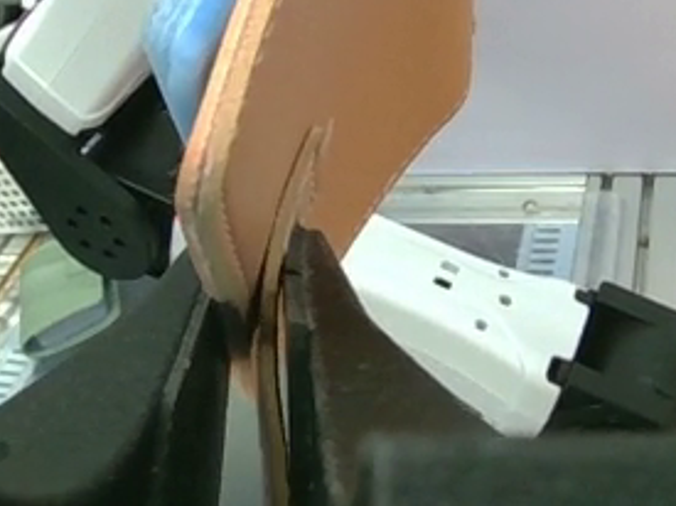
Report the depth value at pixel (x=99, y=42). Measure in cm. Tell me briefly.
44.6 centimetres from the camera.
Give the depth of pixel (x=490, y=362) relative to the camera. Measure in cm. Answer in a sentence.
I'd estimate 47.9 centimetres.
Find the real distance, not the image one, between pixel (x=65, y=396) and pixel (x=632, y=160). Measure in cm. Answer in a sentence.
My estimate is 74.5 centimetres.
